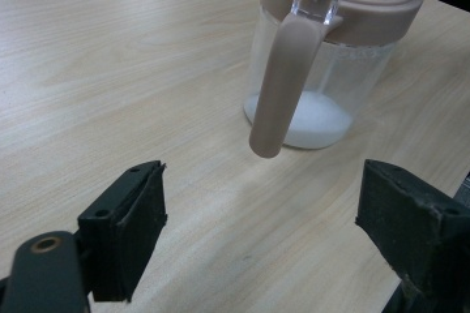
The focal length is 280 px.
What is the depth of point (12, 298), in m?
0.05
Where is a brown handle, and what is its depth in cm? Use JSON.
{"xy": [300, 33], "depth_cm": 11.1}
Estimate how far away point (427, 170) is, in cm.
19.4
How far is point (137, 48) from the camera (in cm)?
24.5
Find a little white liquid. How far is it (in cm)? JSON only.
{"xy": [321, 120], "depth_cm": 17.1}
